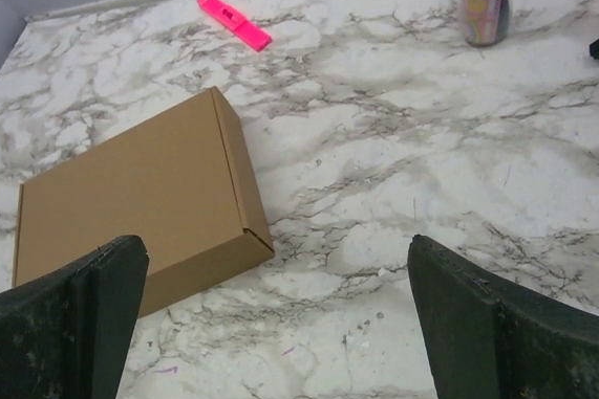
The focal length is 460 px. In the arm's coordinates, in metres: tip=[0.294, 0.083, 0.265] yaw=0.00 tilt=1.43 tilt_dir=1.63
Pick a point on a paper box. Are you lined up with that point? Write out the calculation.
Paper box: pixel (138, 197)
Going straight down, the gripper lands at: (400, 370)
Offset right in the picture ≈ -0.223 m
Offset up in the picture ≈ 0.163 m
Picture right, in the arm's axes = (cos(yaw), sin(yaw)) = (cos(0.00), sin(0.00)) = (1.000, 0.000)
Picture up, in the arm's axes = (-sin(yaw), cos(yaw)) = (0.000, 1.000)
Move = offset right × picture right + offset up × picture up = -0.223 × (1.000, 0.000) + 0.163 × (0.000, 1.000) = (-0.223, 0.163) m
Target = tip + move = (0.294, 0.083) + (-0.223, 0.163) = (0.071, 0.246) m
Length of the move = √((-0.223)² + 0.163²) = 0.276 m
Lined up (within 0.02 m)? 0.276 ≥ 0.02, so no
